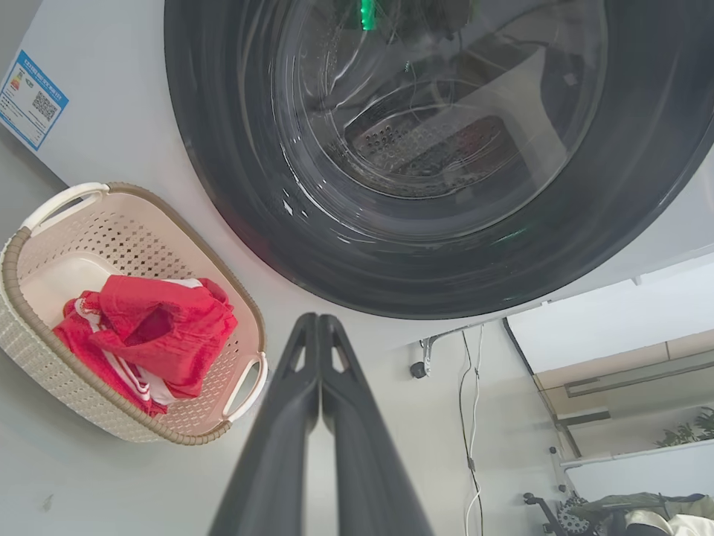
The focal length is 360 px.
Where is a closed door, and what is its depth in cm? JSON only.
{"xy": [224, 185], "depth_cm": 41.3}
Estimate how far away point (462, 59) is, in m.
0.36
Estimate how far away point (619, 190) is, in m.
0.33
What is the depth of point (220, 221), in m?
0.48
